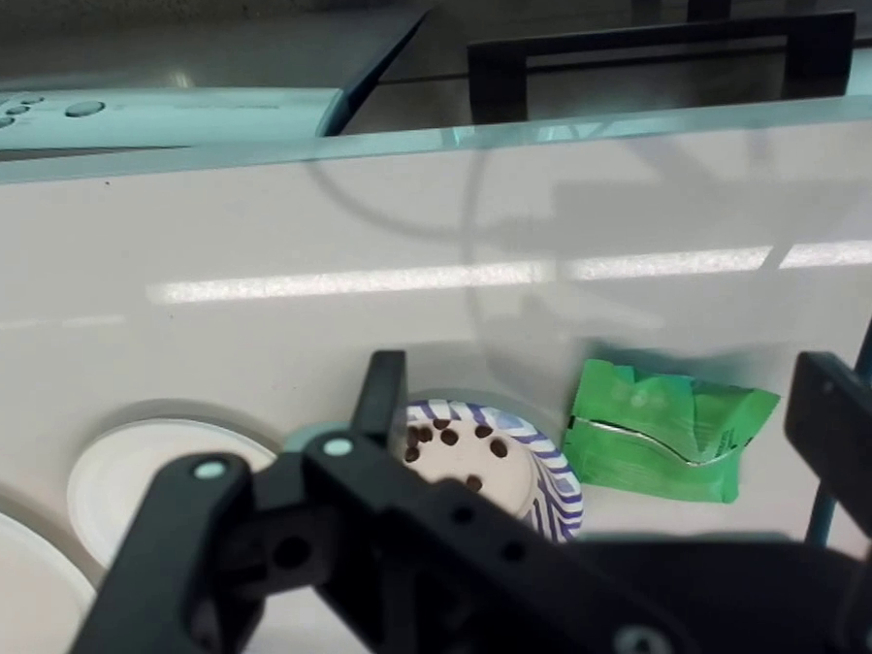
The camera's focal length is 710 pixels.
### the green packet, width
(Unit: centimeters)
9.0

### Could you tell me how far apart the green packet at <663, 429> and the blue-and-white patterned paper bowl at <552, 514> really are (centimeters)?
7.8

